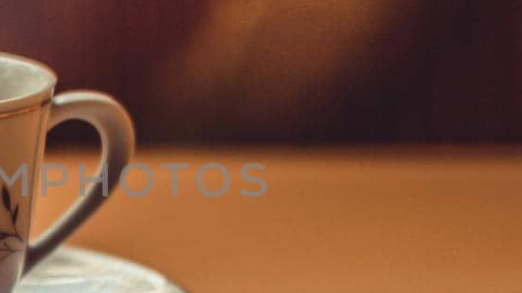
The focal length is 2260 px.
What's the real length of the cup handle at <110, 162>, longest dimension in centimetres? Answer: Roughly 4.2 centimetres
how wide the cup handle at <110, 162> is in centimetres? Answer: Roughly 1.8 centimetres
